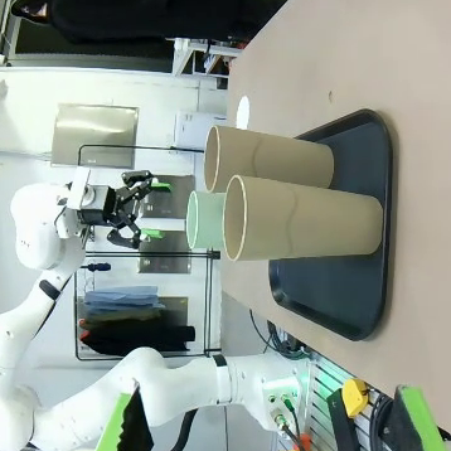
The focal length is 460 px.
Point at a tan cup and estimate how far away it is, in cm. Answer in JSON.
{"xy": [236, 150], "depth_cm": 55.1}
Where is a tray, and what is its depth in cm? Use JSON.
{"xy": [339, 292], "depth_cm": 56.8}
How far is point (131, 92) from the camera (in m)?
4.224
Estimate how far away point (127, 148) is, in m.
4.203
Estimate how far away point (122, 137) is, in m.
4.186
